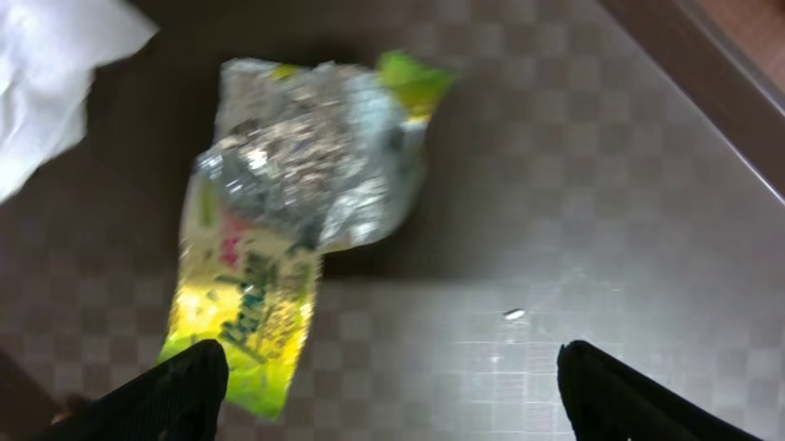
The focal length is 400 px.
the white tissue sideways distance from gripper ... 120 mm left
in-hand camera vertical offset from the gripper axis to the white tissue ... 69 mm up
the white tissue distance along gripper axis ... 88 mm
